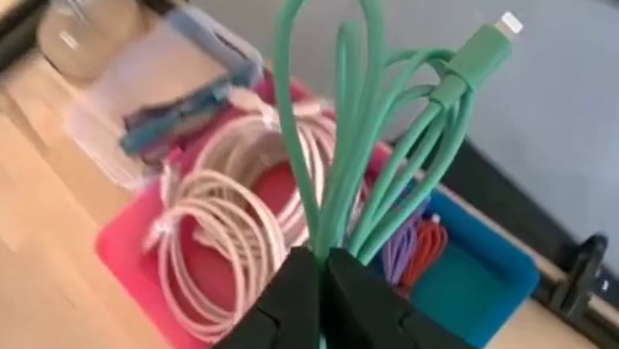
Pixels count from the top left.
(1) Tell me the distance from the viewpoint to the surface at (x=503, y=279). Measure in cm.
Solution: Looks like 43.2 centimetres.
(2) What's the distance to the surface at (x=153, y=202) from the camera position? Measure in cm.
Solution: 45.9 centimetres or so.
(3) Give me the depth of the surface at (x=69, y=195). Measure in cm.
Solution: The camera is 53.3 centimetres from the surface at (x=69, y=195).
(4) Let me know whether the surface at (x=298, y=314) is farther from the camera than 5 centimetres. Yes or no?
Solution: yes
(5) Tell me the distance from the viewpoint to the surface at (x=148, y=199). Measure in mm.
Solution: It's 454 millimetres away.
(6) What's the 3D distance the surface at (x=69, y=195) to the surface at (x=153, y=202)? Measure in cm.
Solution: Approximately 14.7 centimetres.
